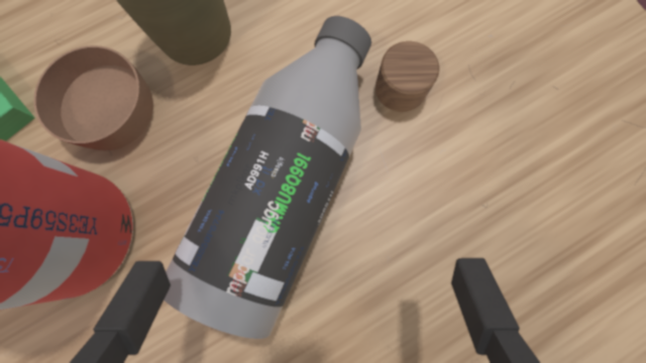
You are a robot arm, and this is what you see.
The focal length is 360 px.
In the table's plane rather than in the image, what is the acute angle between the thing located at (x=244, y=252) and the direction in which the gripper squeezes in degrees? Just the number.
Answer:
66
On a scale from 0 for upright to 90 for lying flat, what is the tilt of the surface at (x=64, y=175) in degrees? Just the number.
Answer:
0
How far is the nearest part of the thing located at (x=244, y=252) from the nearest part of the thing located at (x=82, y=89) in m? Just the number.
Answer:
0.065
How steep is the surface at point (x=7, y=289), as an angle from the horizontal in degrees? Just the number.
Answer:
90
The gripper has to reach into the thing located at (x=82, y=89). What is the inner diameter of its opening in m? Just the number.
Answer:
0.058
